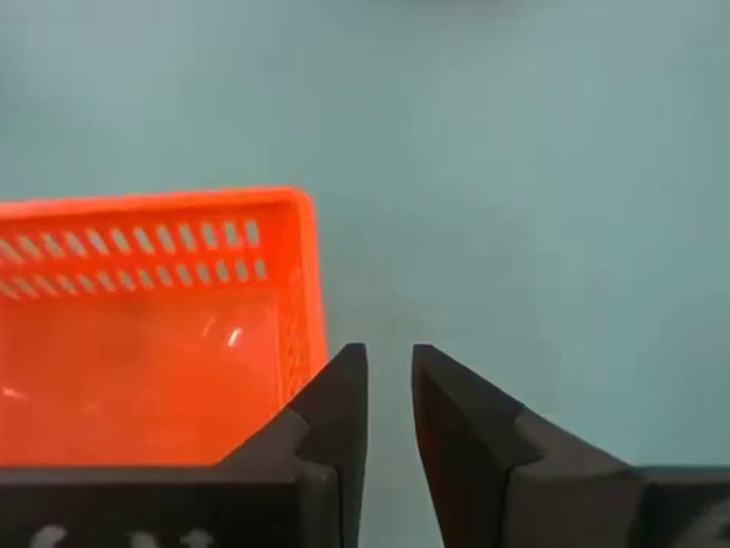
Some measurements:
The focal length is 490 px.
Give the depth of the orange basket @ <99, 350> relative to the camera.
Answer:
Somewhere near 18.0 cm.
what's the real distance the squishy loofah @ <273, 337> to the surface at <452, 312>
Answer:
I don't see any squishy loofah in this image.
